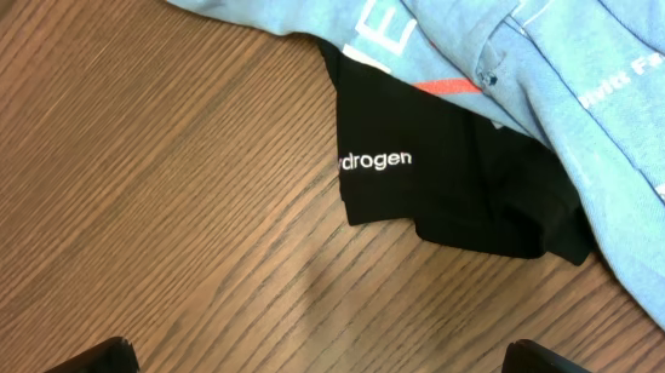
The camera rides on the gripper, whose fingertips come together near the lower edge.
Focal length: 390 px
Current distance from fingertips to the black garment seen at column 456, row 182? 151 millimeters
